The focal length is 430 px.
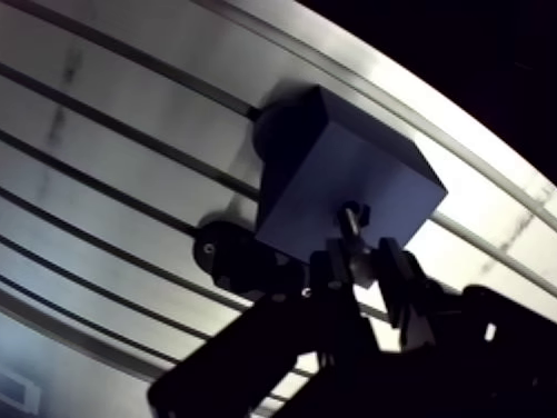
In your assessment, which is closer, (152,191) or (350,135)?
(350,135)

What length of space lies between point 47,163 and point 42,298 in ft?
0.484

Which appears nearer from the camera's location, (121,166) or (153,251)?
(121,166)

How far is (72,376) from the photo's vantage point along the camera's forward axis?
0.388m

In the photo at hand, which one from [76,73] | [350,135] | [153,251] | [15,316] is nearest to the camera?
[350,135]

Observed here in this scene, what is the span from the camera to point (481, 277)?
0.326m

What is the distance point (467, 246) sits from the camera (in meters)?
0.310

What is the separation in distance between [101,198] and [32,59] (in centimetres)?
11.4

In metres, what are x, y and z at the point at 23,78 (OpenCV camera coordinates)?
(-0.179, -0.092, 0.252)

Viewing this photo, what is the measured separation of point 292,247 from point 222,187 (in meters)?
0.085

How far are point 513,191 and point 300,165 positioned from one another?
18.9 centimetres

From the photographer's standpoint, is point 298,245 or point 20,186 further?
point 20,186

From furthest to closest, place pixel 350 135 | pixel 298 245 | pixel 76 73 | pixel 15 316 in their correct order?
1. pixel 15 316
2. pixel 76 73
3. pixel 298 245
4. pixel 350 135

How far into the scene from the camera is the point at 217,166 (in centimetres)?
28.0

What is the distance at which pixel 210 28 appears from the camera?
0.234m

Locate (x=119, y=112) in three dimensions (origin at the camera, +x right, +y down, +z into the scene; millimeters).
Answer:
(-104, -63, 261)

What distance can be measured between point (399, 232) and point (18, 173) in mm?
276

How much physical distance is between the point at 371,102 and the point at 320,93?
1.64 inches

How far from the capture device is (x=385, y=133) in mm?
237

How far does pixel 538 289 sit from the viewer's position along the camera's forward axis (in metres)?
0.334

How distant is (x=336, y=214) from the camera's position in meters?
0.212

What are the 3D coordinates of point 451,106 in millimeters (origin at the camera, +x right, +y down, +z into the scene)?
(112, -67, 254)

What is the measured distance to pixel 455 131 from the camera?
263 millimetres
